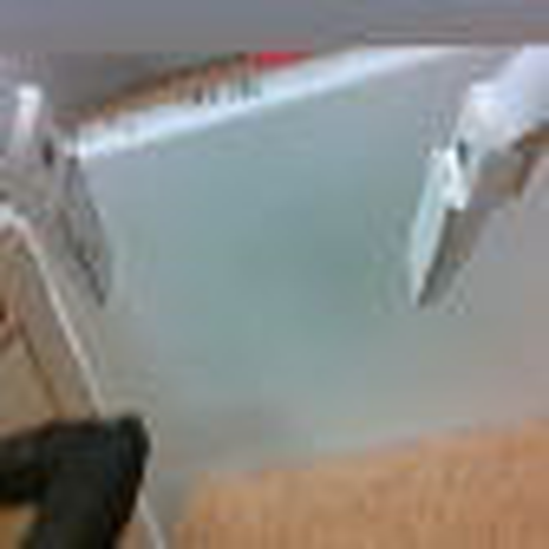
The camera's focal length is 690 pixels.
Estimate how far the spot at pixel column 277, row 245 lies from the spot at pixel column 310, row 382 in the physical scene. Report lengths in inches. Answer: 3.3
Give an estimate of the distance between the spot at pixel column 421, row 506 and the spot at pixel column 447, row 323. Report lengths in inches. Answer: 3.8
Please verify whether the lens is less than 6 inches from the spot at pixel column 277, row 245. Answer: No
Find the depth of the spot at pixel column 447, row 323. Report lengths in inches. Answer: 14.3
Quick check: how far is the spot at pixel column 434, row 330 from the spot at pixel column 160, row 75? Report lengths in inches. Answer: 17.7
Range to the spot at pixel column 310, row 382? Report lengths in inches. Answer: 14.8
